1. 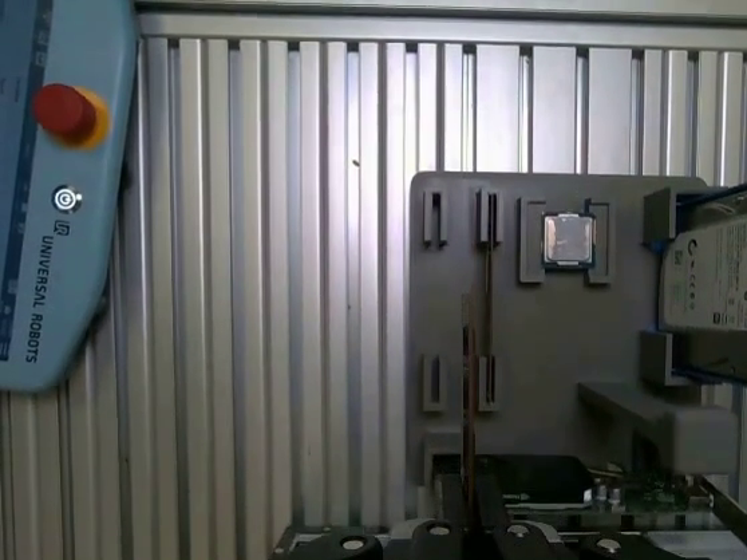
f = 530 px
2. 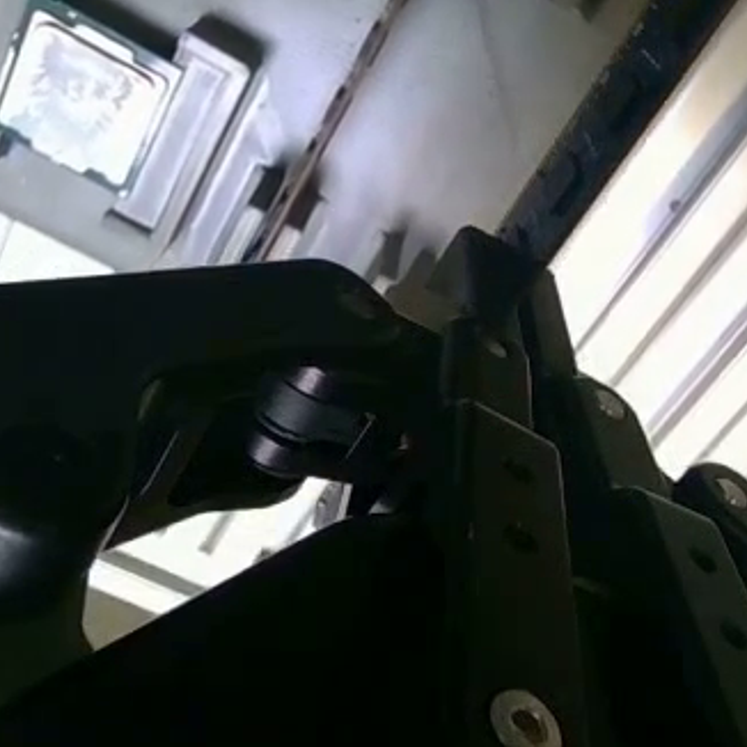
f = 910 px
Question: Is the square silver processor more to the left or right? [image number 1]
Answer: Right

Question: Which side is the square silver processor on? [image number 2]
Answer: Left

